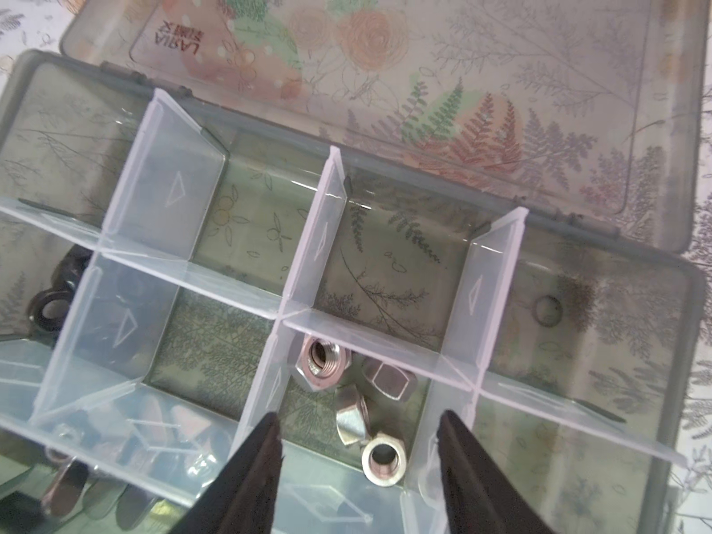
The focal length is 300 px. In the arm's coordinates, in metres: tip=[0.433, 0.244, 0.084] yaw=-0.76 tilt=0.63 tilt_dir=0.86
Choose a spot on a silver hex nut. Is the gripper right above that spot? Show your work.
Silver hex nut: at (321, 364)
Spot straight below the gripper: (360, 391)
Gap right in the picture ≈ -0.019 m
Gap up in the picture ≈ 0.013 m
Picture right, in the arm's axes = (cos(yaw), sin(yaw)) = (cos(-0.76), sin(-0.76)) = (0.725, -0.689)
Picture up, in the arm's axes = (-sin(yaw), cos(yaw)) = (0.689, 0.725)
Move = gap right × picture right + gap up × picture up = -0.019 × (0.725, -0.689) + 0.013 × (0.689, 0.725) = (-0.005, 0.023) m
Goal = tip + move = (0.433, 0.244) + (-0.005, 0.023) = (0.428, 0.267) m
Length of the move = √((-0.005)² + 0.023²) = 0.024 m
Lined up (within 0.02 m)? 0.024 ≥ 0.02, so no
